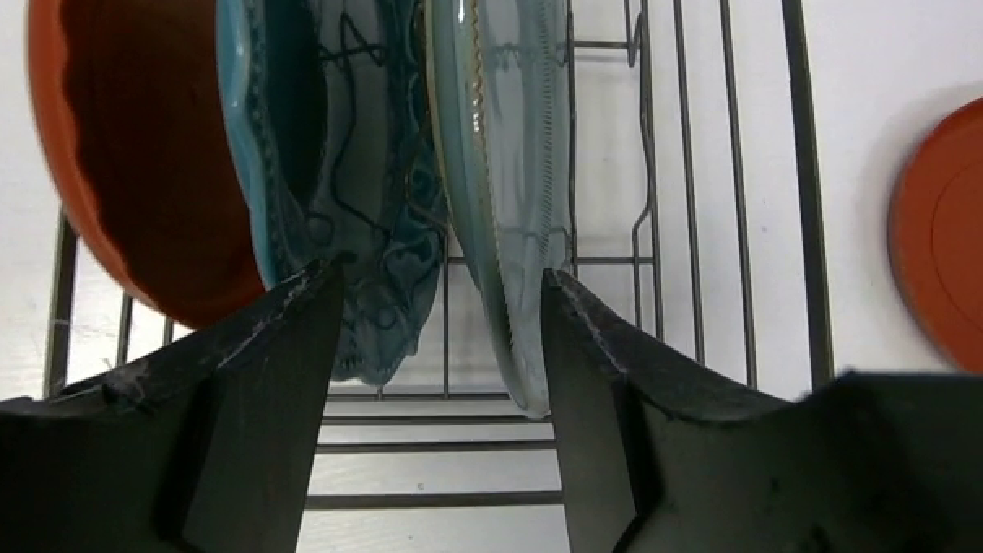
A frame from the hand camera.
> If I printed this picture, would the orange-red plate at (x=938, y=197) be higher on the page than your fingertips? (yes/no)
Yes.
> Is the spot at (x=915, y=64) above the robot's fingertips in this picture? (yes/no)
Yes.
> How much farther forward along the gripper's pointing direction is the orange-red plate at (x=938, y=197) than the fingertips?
Approx. 14.4 centimetres.
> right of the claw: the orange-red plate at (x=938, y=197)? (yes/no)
yes
